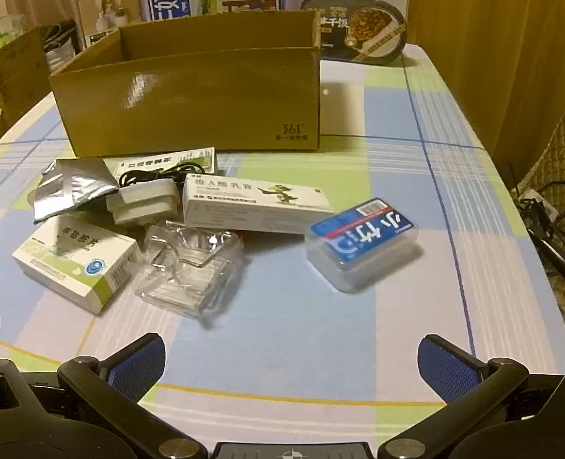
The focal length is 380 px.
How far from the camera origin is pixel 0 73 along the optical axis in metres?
1.010

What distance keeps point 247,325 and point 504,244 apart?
0.252 metres

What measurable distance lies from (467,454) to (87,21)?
0.901 m

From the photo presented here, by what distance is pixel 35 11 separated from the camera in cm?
149.2

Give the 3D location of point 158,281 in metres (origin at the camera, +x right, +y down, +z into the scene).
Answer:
(-0.104, 0.043, 0.312)

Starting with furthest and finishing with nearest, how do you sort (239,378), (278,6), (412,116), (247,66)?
(278,6)
(412,116)
(247,66)
(239,378)

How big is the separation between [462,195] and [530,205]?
476 mm

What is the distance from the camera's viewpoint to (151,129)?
446 millimetres

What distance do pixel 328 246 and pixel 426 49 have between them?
0.726 meters

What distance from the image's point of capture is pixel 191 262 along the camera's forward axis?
30.5 centimetres

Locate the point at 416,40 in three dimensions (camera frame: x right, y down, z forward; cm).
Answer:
(30.6, -44.1, 78.4)

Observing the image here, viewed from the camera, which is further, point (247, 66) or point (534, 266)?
point (247, 66)

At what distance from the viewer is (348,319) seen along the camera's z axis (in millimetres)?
283

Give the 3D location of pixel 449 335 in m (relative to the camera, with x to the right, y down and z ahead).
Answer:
(0.126, 0.079, 0.265)

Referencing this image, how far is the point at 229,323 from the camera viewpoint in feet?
0.937

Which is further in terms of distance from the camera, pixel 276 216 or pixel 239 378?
pixel 276 216

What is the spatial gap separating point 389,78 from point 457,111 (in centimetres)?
14.6

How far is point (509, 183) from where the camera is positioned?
1.006 metres

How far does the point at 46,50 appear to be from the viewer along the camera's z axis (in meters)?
1.319

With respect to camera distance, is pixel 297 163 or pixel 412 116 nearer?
pixel 297 163

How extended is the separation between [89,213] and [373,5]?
600mm

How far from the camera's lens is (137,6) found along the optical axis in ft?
2.230

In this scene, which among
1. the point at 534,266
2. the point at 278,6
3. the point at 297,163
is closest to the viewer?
the point at 534,266
